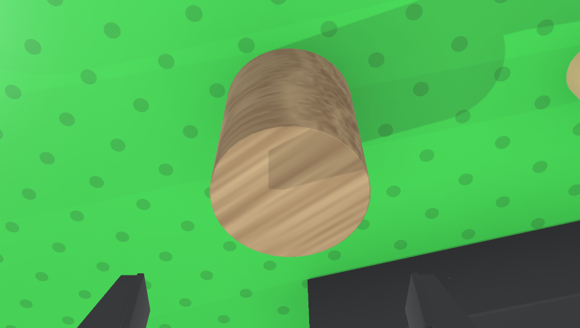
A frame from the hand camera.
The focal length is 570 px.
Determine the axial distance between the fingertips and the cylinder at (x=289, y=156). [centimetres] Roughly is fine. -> 3 centimetres or so.
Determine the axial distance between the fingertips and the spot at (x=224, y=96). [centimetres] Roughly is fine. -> 9 centimetres or so.
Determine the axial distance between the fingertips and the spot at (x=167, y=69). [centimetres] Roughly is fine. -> 9 centimetres or so.
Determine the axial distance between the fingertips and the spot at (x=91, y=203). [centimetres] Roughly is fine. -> 9 centimetres or so.
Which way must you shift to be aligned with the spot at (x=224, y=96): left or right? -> The answer is left.
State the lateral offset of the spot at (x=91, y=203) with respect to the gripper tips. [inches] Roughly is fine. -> Just about 3 inches left.
